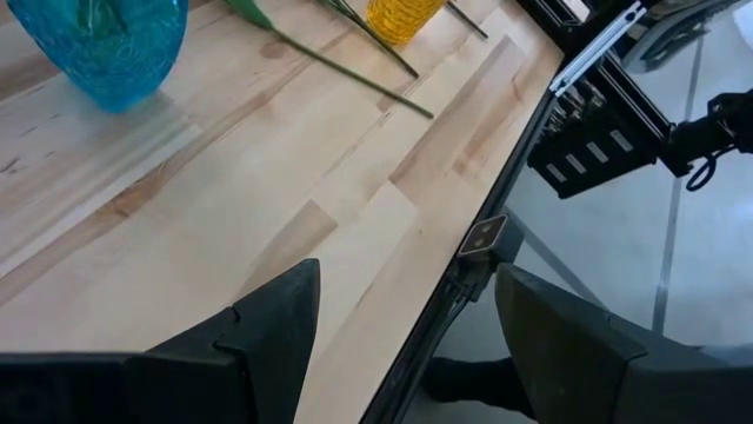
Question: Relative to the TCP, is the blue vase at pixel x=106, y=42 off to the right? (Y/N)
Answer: N

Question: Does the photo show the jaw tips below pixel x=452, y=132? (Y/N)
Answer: Y

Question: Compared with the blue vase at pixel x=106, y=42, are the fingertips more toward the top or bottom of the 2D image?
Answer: bottom

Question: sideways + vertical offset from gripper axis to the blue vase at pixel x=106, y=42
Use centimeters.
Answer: 15.9 cm left, 7.3 cm up

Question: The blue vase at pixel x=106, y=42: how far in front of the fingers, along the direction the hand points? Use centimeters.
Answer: 12.7 cm

